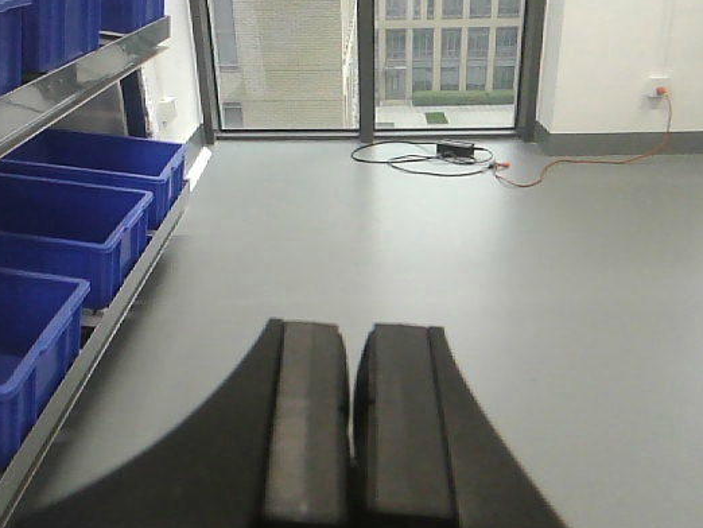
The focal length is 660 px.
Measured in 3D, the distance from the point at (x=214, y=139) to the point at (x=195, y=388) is 2.0 metres.
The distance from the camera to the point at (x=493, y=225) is 2.4 metres.
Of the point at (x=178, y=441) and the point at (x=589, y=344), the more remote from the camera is the point at (x=589, y=344).
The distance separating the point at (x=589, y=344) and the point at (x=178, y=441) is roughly 1.8 metres.
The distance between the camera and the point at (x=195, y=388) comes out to 1.6 metres.
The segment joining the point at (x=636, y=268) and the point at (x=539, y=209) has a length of 0.5 metres.
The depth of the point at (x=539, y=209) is 2.5 metres.
